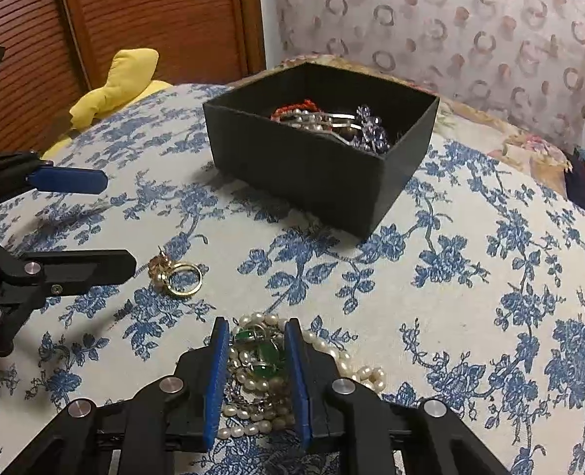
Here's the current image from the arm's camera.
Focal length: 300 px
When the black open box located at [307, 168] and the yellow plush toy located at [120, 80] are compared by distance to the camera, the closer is the black open box.
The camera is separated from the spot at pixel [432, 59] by 151.8 cm.
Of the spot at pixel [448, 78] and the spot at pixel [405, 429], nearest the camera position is the spot at pixel [405, 429].
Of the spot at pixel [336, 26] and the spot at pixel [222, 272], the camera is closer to the spot at pixel [222, 272].
